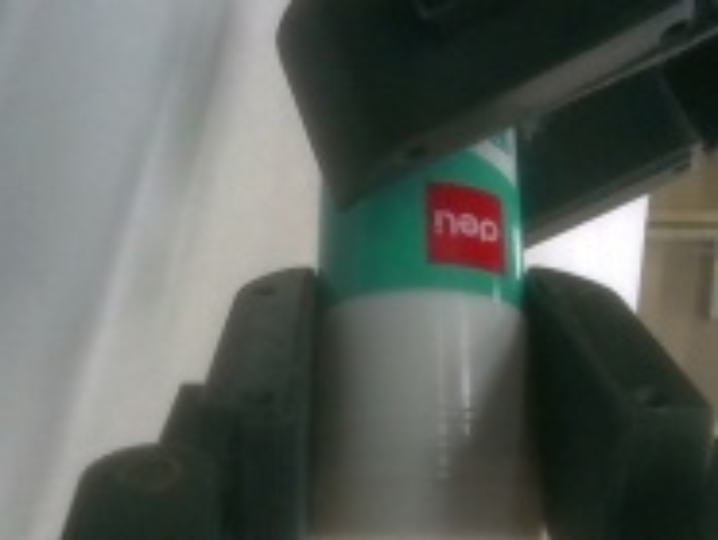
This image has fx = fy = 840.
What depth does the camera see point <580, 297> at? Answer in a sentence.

Along the camera's viewing axis, point <580, 297> is 89 millimetres out.

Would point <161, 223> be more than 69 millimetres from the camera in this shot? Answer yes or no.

yes

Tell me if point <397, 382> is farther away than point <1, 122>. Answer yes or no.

no

